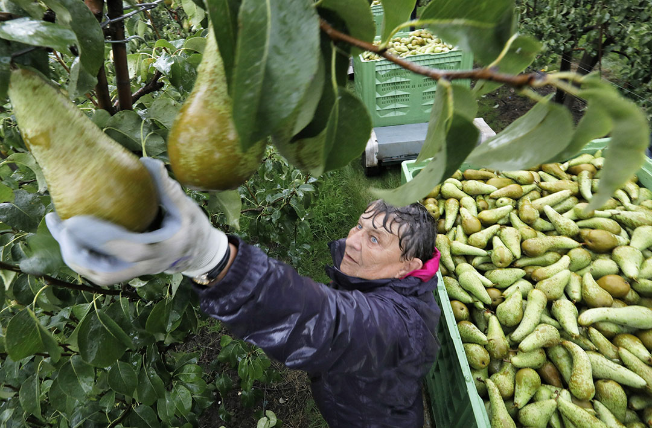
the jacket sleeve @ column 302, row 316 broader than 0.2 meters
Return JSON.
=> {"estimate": false}
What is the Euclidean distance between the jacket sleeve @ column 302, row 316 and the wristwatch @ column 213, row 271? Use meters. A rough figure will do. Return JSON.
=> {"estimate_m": 0.17}
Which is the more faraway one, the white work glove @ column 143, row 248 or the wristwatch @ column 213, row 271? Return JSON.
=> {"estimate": "wristwatch"}
